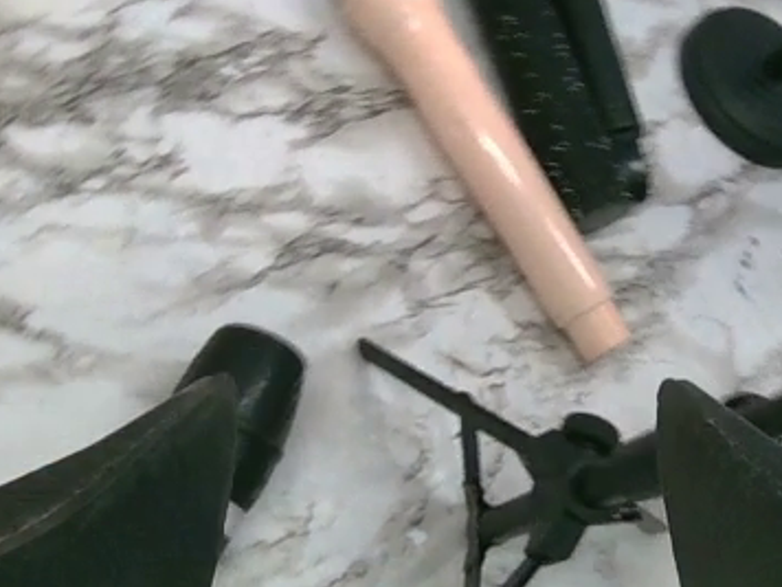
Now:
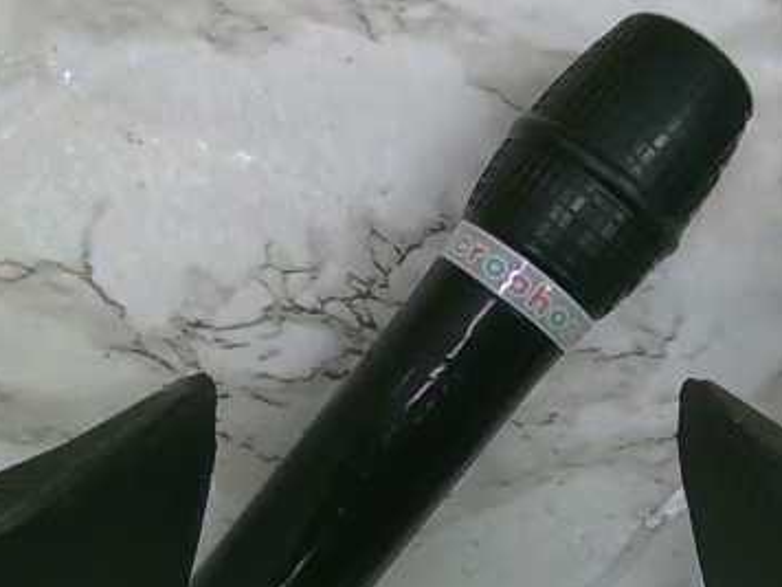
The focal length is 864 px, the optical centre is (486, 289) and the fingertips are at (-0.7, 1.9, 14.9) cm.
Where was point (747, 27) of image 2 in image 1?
[300, 317]
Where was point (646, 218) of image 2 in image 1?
[255, 438]
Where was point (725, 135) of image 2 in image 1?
[290, 380]
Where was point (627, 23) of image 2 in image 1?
[216, 334]
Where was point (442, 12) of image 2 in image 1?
[100, 357]
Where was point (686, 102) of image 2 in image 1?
[266, 369]
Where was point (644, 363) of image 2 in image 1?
[296, 541]
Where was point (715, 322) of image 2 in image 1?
[336, 500]
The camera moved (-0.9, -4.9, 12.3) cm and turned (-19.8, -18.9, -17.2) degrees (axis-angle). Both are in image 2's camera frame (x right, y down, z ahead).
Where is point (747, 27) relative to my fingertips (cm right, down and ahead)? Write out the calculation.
In image 1: (300, 317)
Lens distortion: small
Corrected for the turn = (300, 317) rotated by (19.8, 18.9, 17.2) degrees = (632, -3)
Parallax in x = 632 - 747 = -115 px
Pixels from centre = 632 - 486 = 146 px
Depth = (focal length * move right - pixels from centre * move ahead) / parallax = (864 * (-0.9) - 146 * 12.3) / (-115) = (-777.6 - 1795.8) / (-115) = -2573.4 / (-115) = 22.4 cm
Right of the camera = (x - centre x) * depth / focal length = (747 - 486) * 22.4 / 864 = 6.8 cm
Down from the camera = (y - centre y) * depth / focal length = (27 - 289) * 22.4 / 864 = -6.8 cm
Offset = (right, down, depth) - fingertips = (6.8, -6.8, 22.4) - (-0.7, 1.9, 14.9) = (7.5, -8.7, 7.5) cm
Between the fingers? no
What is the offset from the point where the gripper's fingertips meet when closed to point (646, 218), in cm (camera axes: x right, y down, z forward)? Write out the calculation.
In image 1: (255, 438)
Lens distortion: small
Corrected for the turn = (255, 438) rotated by (19.8, 18.9, 17.2) degrees = (555, 107)
Parallax in y = 107 - 218 = -111 px
Pixels from centre = 107 - 289 = -182 px
Depth = (focal length * move down - pixels from centre * move ahead) / parallax = (864 * (-4.9) - (-182) * 12.3) / (-111) = (-4233.6 - (-2238.6)) / (-111) = -1995 / (-111) = 18.0 cm
Right of the camera = (x - centre x) * depth / focal length = (646 - 486) * 18.0 / 864 = 3.3 cm
Down from the camera = (y - centre y) * depth / focal length = (218 - 289) * 18.0 / 864 = -1.5 cm
Offset = (right, down, depth) - fingertips = (3.3, -1.5, 18.0) - (-0.7, 1.9, 14.9) = (4.0, -3.4, 3.1) cm
Between the fingers? no
